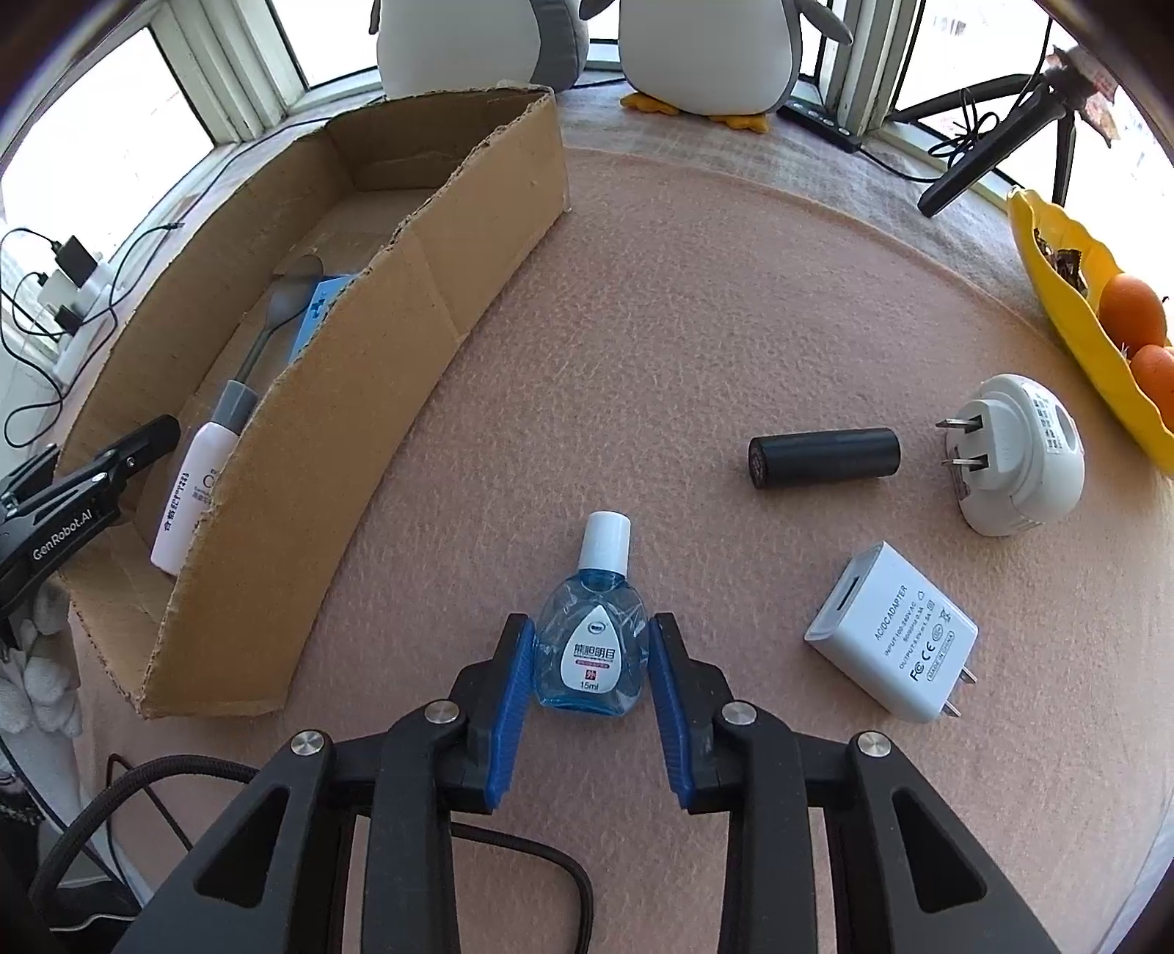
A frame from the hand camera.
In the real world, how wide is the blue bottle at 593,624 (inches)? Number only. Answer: 1.1
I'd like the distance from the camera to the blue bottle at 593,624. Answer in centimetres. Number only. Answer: 10.8
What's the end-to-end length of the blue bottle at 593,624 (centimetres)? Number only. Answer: 5.3
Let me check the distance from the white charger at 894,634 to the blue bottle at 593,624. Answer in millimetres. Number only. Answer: 83
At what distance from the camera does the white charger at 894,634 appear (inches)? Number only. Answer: 3.9
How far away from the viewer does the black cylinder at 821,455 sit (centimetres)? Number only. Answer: 12.6
